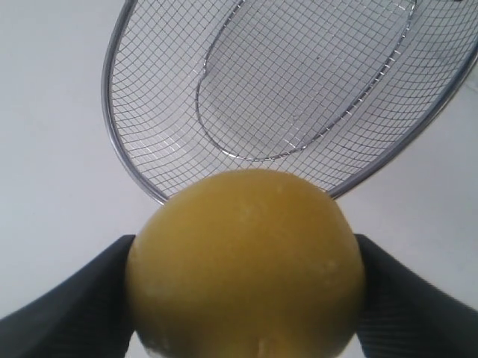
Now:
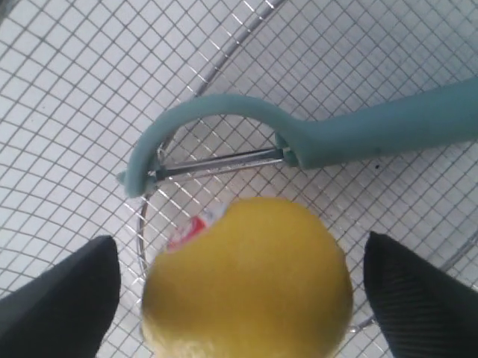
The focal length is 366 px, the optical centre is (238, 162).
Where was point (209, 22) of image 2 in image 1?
out of view
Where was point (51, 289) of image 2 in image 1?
on the gripper
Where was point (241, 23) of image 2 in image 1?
out of view
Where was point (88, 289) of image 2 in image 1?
on the gripper
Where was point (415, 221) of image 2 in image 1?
[341, 84]
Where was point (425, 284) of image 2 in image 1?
on the gripper
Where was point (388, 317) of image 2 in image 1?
on the gripper
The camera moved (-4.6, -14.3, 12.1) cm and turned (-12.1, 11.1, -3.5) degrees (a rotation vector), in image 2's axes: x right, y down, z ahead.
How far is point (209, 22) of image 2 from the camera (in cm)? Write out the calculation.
Match in image 1: out of view, so can't triangulate
Depth by eye: about 14.3 cm
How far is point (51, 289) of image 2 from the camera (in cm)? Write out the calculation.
Match in image 1: it moves with the camera, so can't triangulate
Depth by eye: about 8.3 cm
